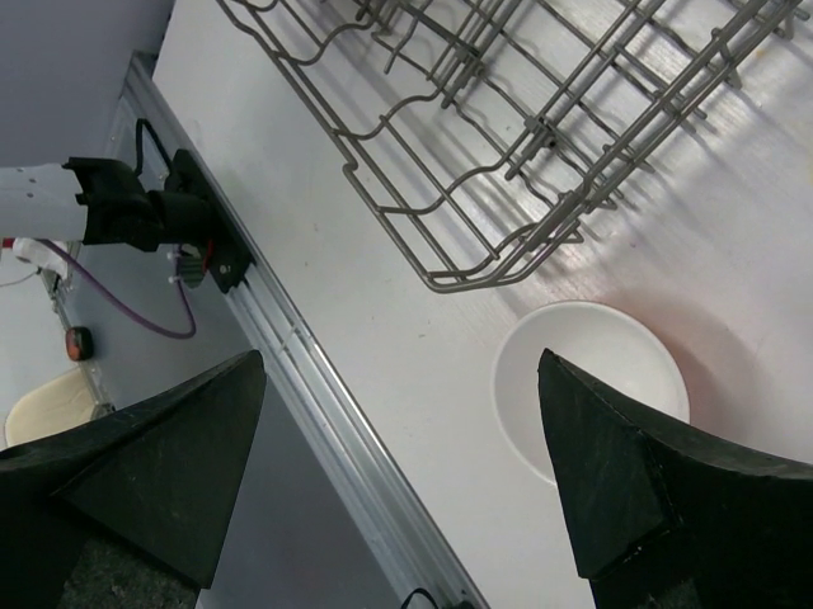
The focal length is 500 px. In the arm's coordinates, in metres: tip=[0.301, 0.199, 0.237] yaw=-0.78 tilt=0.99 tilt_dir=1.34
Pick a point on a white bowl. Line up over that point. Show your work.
White bowl: at (611, 345)
Where the gripper would land: (600, 314)
Offset right in the picture ≈ -0.007 m (measured in the arm's xy plane; from this camera angle, the point appears right of the landing spot)
Offset up in the picture ≈ -0.025 m
Picture right, in the arm's axes = (cos(yaw), sin(yaw)) = (cos(-0.78), sin(-0.78)) = (0.711, -0.703)
Picture up, in the arm's axes = (-sin(yaw), cos(yaw)) = (0.703, 0.711)
Move = offset right × picture right + offset up × picture up = -0.007 × (0.711, -0.703) + (-0.025) × (0.703, 0.711) = (-0.023, -0.013) m
Target = tip + move = (0.301, 0.199) + (-0.023, -0.013) = (0.278, 0.186) m
Distance to move = √((-0.023)² + (-0.013)²) = 0.026 m
Lined up before the move (within 0.02 m)? 0.026 ≥ 0.02, so no
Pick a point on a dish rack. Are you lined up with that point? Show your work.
Dish rack: at (487, 121)
Where the gripper would land: (600, 314)
Offset right in the picture ≈ -0.102 m
Offset up in the picture ≈ 0.134 m
Picture right, in the arm's axes = (cos(yaw), sin(yaw)) = (cos(-0.78), sin(-0.78)) = (0.711, -0.703)
Picture up, in the arm's axes = (-sin(yaw), cos(yaw)) = (0.703, 0.711)
Move = offset right × picture right + offset up × picture up = -0.102 × (0.711, -0.703) + 0.134 × (0.703, 0.711) = (0.022, 0.167) m
Target = tip + move = (0.301, 0.199) + (0.022, 0.167) = (0.323, 0.366) m
Distance to move = √(0.022² + 0.167²) = 0.168 m
Lined up (within 0.02 m)? 0.168 ≥ 0.02, so no
